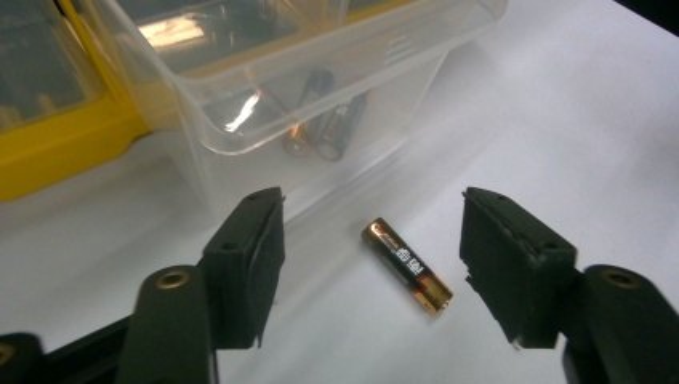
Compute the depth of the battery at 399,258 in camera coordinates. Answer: 15.8 centimeters
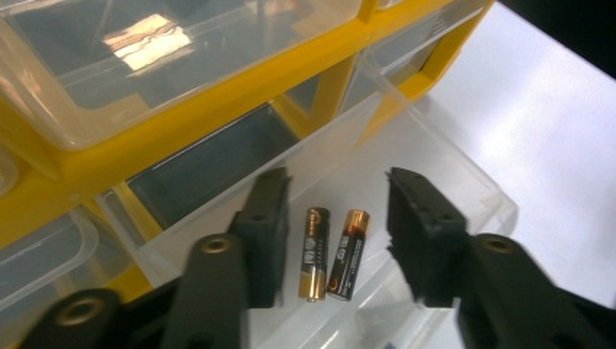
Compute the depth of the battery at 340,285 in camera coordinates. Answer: 16.3 centimeters
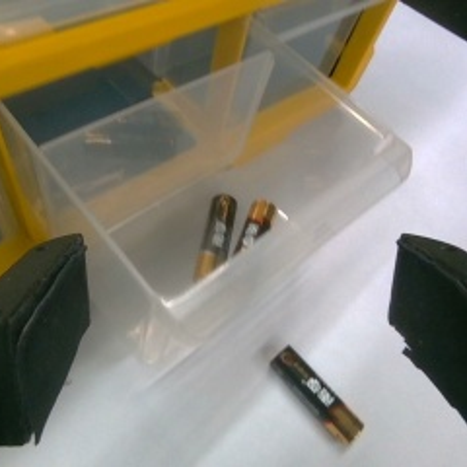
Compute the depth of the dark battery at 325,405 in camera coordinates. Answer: 19.3 centimeters
